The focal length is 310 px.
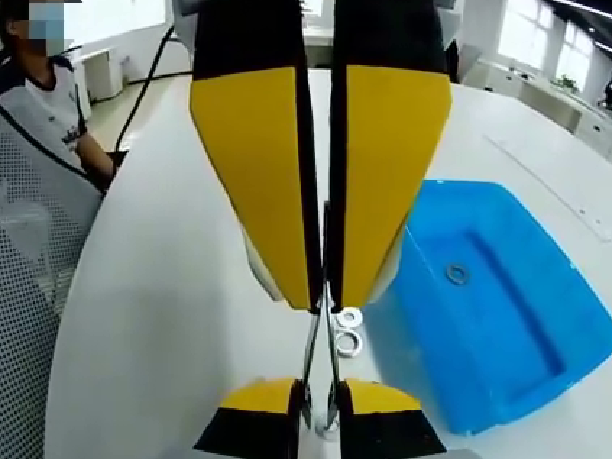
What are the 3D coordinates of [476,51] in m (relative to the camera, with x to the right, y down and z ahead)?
(1.322, -1.442, 1.854)

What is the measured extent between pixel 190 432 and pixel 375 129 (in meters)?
0.153

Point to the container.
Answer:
(437, 387)

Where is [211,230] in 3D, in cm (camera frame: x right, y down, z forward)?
(-7.5, 0.1, 23.7)

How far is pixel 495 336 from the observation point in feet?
0.543

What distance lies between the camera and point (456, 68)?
6.351 ft

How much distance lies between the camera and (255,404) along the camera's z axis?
0.081 meters

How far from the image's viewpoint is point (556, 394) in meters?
0.086

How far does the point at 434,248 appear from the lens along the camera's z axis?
229 millimetres

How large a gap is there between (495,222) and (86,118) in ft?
12.550

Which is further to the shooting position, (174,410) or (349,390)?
(174,410)

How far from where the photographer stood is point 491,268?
8.41 inches

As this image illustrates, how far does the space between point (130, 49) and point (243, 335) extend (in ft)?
15.457

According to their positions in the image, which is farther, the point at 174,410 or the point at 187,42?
the point at 174,410

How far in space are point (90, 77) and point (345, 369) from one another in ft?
14.482

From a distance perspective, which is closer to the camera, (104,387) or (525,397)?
(525,397)

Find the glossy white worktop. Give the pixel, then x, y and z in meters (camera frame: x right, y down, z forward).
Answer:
(171, 368), at (-0.076, 0.076, 0.146)

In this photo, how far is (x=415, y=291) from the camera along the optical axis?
6.48 inches

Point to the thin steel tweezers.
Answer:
(311, 349)

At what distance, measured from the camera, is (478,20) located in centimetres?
295.3
